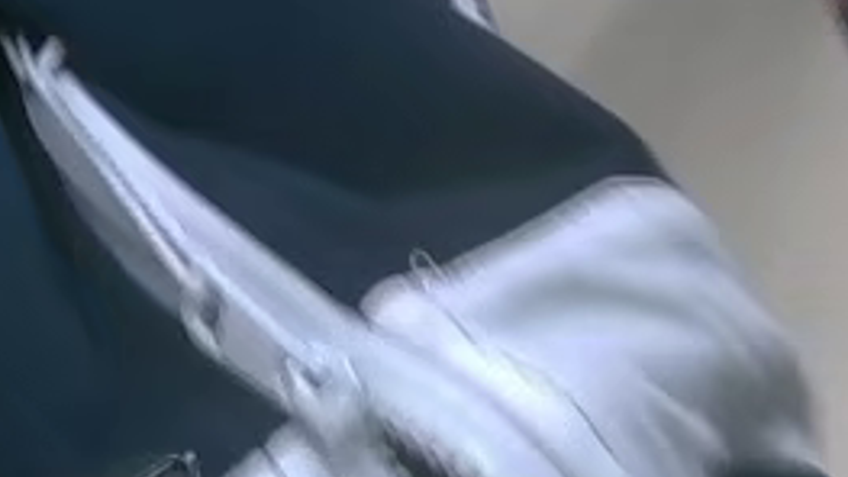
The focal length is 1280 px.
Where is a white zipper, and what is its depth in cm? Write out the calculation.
Position in the image: (353, 381)
Edges: (317, 436), (398, 340)
Apparent size = sqrt((398 - 317)^2 + (436 - 340)^2) = 126 px
Actual size ≈ 1.7 cm
Depth = focal length * actual size / apparent size = 1280 * 1.7 / 126 = 17.3 cm
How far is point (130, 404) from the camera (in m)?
0.189
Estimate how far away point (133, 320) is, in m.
0.197
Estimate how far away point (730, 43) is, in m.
0.294
